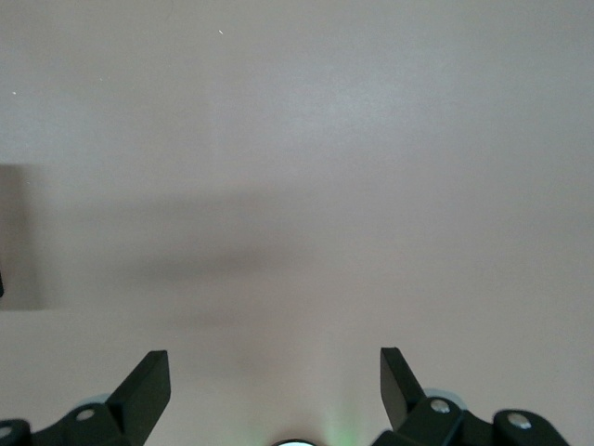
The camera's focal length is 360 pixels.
Prompt: how far away is the point at [124, 72] from the camera in this shot
Response: I'd say 0.555 m.

Prompt: how far away is the point at [380, 397] from the camera in this shot
Response: I'd say 0.687 m.

Prompt: how far away is the point at [301, 355] from the camera in this shot
Response: I'd say 0.665 m.

